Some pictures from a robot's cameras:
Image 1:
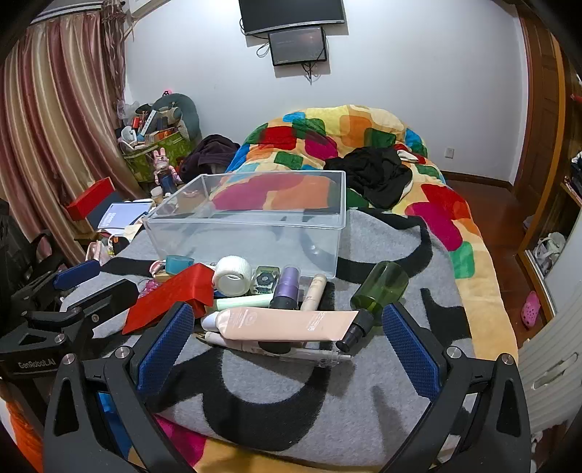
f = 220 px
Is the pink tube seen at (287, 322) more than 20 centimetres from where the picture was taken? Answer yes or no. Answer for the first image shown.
No
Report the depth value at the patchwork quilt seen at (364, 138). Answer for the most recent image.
81.2 centimetres
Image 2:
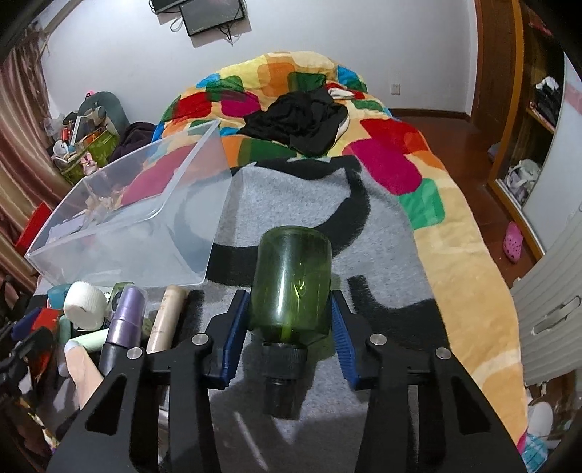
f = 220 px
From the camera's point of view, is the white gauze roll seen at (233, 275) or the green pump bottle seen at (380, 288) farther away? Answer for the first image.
The white gauze roll
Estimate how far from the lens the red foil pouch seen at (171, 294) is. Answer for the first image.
19.5 centimetres
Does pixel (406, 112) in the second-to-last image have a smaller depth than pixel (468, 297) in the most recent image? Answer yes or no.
No
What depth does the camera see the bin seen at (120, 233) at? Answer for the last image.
11.2 centimetres
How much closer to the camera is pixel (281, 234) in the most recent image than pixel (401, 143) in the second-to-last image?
68.6 centimetres
